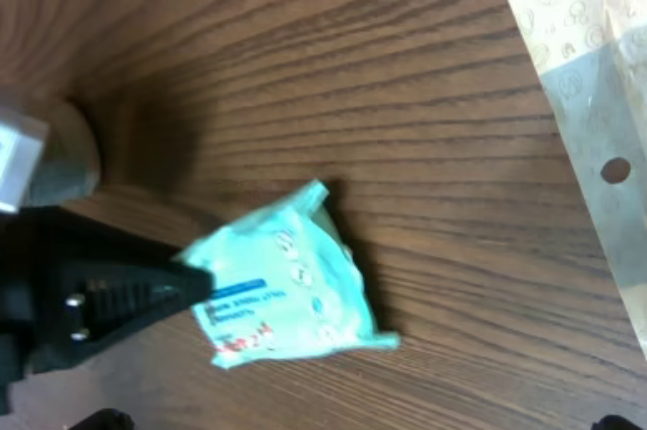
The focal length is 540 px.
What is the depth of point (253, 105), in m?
0.256
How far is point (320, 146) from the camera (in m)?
0.240
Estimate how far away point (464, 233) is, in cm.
21.1
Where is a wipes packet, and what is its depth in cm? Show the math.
Position in the image: (286, 311)
Edge pixels: (242, 218), (308, 355)
Span in the image = √((308 - 242)² + (355 - 218)²) = 152 px
True span ≈ 7.3 cm
Depth = focal length × true span / span in the image = 540 × 7.3 / 152 = 25.9 cm
